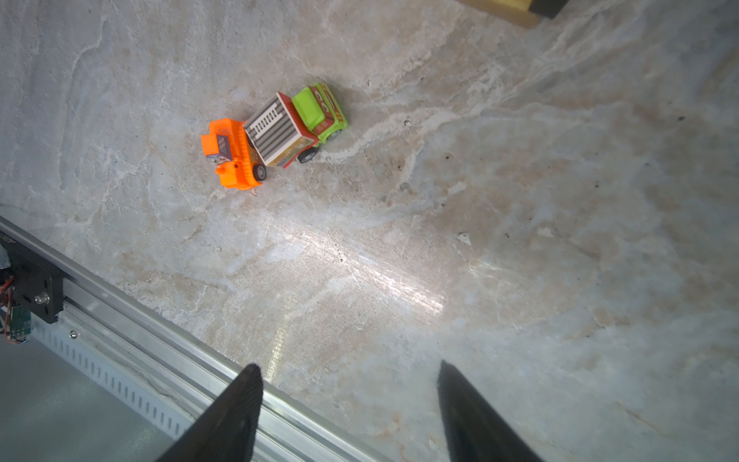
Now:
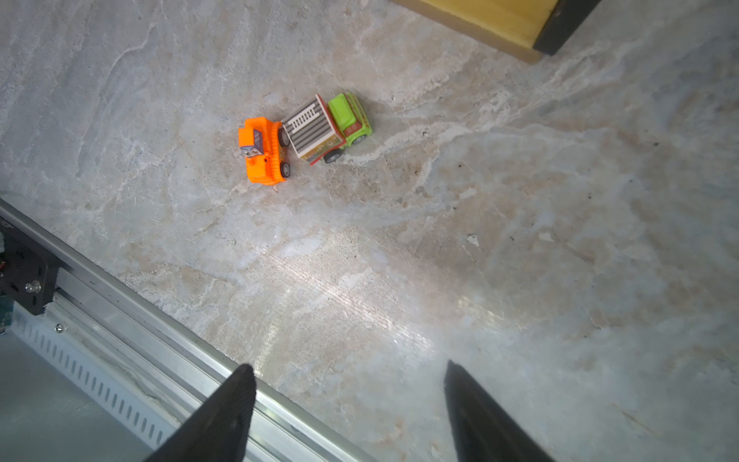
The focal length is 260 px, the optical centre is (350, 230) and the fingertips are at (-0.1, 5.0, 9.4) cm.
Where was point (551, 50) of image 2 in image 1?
[551, 12]
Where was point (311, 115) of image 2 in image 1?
[274, 116]
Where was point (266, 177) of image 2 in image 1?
[239, 183]
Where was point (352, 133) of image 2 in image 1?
[324, 130]
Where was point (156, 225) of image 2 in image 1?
[143, 235]
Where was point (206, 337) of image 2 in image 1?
[206, 340]
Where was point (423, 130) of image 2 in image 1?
[404, 118]
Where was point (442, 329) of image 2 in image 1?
[435, 330]
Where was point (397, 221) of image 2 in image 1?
[382, 221]
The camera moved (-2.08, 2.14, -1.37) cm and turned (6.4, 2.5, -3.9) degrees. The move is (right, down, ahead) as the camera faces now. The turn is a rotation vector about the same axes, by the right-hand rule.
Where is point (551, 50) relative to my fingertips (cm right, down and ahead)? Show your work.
Match in image 1: (551, 12)
Lens distortion: small
Corrected for the turn = (551, 12) rotated by (-6.4, -2.5, 3.9) degrees = (531, 75)
Disparity in y = 75 - 50 = 25 px
Pixels from centre = 75 - 230 = -155 px
Depth = (focal length · move down - pixels from centre · move ahead) / disparity = (260 · 2.14 - (-155) · (-1.37)) / 25 = (556.4 - 212.35) / 25 = 344.05 / 25 = 13.8 cm
Right of the camera ≈ 10.8 cm
Down from the camera ≈ -9.0 cm
Offset = (right, down, depth) - fingertips = (10.8, -9.0, 13.8) - (-0.1, 5.0, 9.4) = (10.9, -14.0, 4.4) cm
Is that point where the fingertips would close? no
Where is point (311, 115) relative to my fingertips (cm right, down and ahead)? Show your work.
Match in image 1: (274, 116)
Lens distortion: small
Corrected for the turn = (274, 116) rotated by (-6.4, -2.5, 3.9) degrees = (272, 143)
Disparity in x = 272 - 311 = -39 px
Pixels from centre = 272 - 350 = -78 px
Depth = (focal length · move right - pixels from centre · move ahead) / disparity = (260 · (-2.08) - (-78) · (-1.37)) / (-39) = (-540.8 - 106.86) / (-39) = -647.66 / (-39) = 16.6 cm
Right of the camera ≈ -2.5 cm
Down from the camera ≈ -6.9 cm
Offset = (right, down, depth) - fingertips = (-2.5, -6.9, 16.6) - (-0.1, 5.0, 9.4) = (-2.4, -11.9, 7.2) cm
Is that point where the fingertips would close? no
